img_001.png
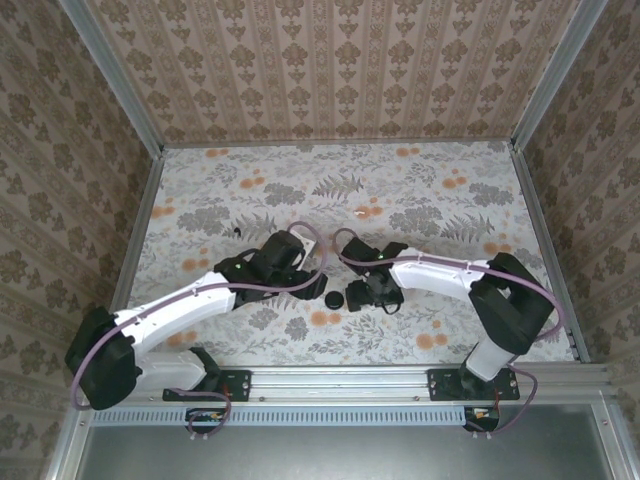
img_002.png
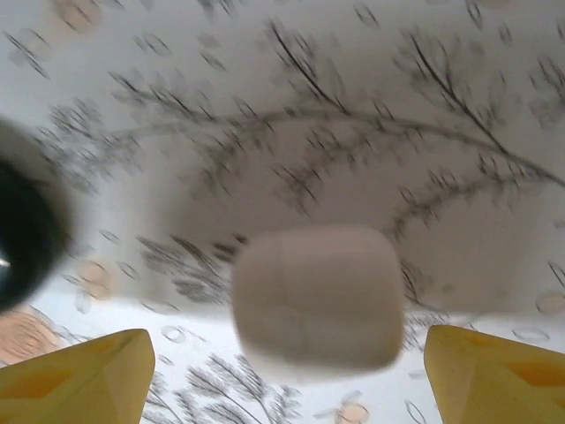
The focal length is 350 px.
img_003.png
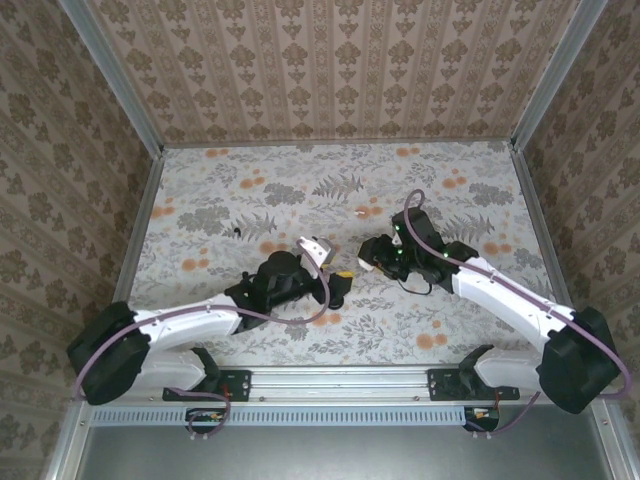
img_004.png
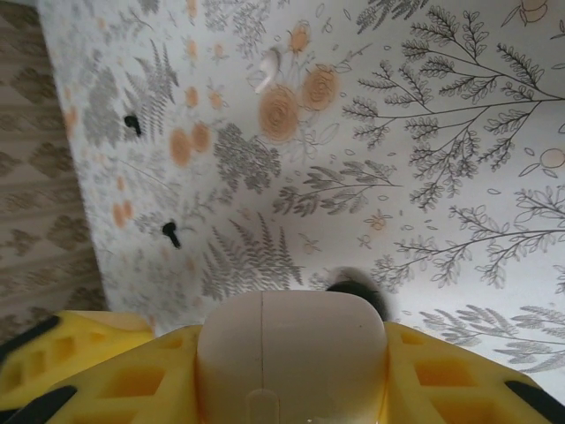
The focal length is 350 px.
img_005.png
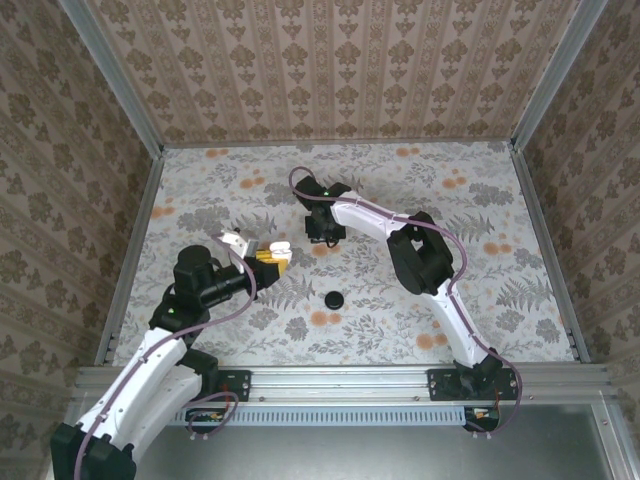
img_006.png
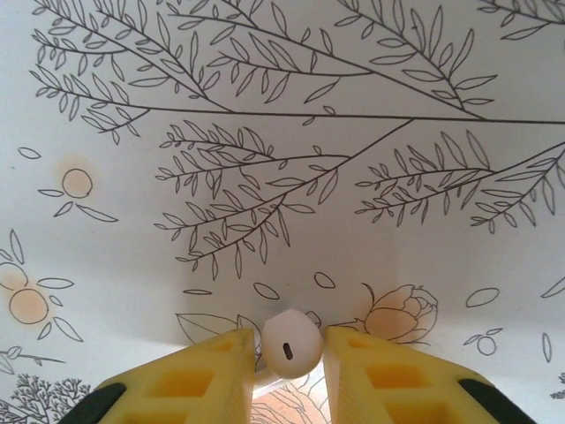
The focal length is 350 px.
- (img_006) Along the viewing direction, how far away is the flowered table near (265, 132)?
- 3.2 inches
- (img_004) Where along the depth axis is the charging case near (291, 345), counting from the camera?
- 2.8 inches
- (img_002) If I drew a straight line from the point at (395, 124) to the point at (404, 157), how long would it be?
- 0.4 inches
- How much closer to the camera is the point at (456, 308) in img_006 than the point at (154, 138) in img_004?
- 12.2 inches
